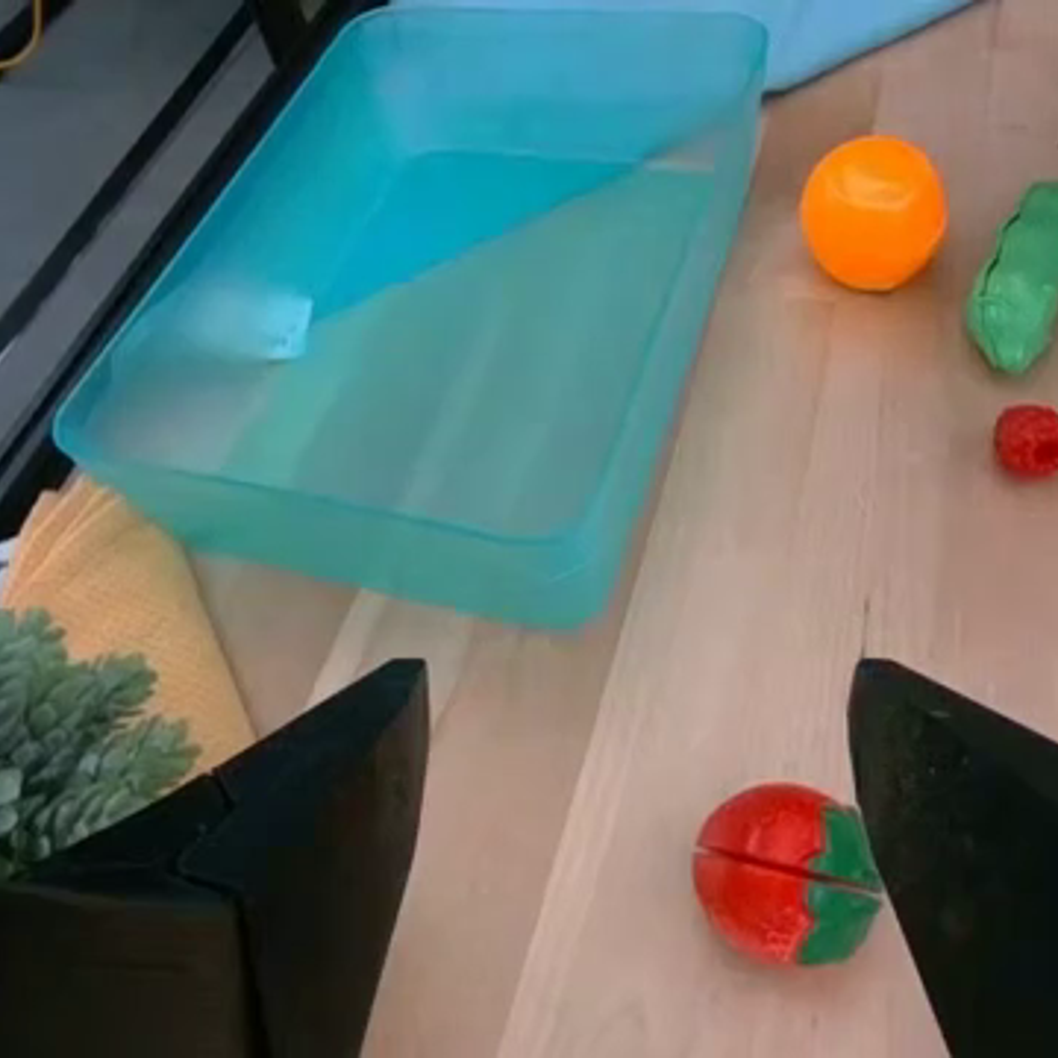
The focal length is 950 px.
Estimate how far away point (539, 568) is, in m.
0.27
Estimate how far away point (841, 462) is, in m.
0.33
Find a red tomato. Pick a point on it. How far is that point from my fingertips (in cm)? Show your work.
Where the fingertips would meet: at (647, 705), depth: about 11.0 cm
Red tomato: at (789, 877), depth: about 22.5 cm
Forward = object depth - fingertip depth = 22.5 - 11.0 = 11.5 cm
Right of the fingertips: about 4.5 cm
Down from the fingertips: about 6.1 cm
Total distance = sqrt(forward^2 + right^2 + down^2) = sqrt(11.5^2 + 4.5^2 + 6.1^2) = 13.8 cm
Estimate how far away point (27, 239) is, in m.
1.95
